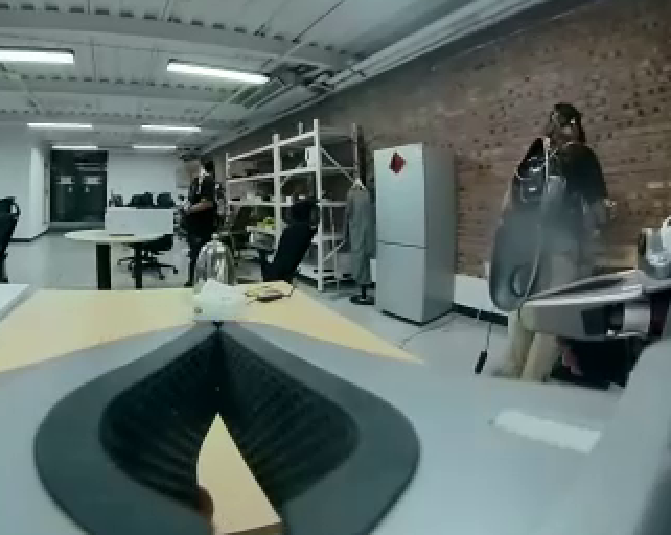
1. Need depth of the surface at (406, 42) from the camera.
2.51 m
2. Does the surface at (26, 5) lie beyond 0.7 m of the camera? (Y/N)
Y
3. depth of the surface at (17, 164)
3.05 m
